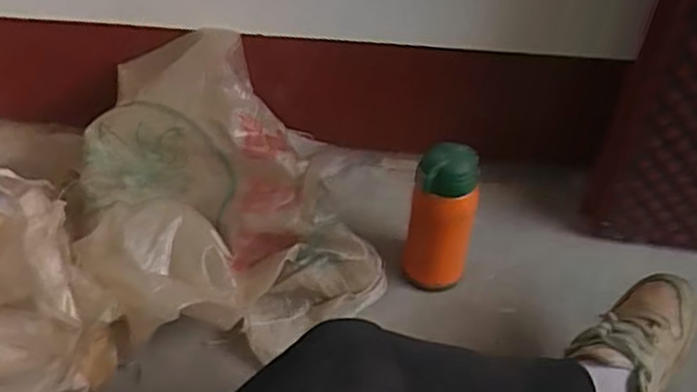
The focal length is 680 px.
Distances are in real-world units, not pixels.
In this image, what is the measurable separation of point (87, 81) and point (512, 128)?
0.694m

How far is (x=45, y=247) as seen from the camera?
55.2 cm

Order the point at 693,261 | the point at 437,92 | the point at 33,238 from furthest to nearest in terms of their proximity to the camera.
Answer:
the point at 437,92 > the point at 693,261 > the point at 33,238

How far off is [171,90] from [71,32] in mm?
221

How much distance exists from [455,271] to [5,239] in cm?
53.2

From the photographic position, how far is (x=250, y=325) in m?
0.829

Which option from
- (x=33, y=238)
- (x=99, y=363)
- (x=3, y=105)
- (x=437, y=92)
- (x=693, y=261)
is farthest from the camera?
(x=3, y=105)

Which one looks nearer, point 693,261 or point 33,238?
point 33,238

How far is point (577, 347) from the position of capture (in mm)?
730

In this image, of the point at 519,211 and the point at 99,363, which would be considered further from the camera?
the point at 519,211

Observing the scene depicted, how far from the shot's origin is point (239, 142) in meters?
0.915

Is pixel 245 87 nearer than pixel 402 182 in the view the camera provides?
Yes

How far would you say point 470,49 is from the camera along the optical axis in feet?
3.148

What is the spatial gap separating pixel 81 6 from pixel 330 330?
2.514 feet

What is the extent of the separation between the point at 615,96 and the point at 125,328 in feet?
2.389

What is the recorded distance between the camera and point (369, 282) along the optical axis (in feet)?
2.874

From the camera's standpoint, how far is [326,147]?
3.666 ft

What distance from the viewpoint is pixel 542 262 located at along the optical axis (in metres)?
0.952

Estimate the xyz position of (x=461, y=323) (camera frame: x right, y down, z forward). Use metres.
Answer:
(0.151, 0.171, 0.909)

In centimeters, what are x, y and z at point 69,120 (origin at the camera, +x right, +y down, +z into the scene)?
(-48.5, -13.0, 117.4)

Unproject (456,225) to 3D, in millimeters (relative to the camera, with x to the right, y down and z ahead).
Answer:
(130, 35, 822)

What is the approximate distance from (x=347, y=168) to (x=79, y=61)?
464 millimetres

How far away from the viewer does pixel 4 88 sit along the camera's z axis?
1142 mm
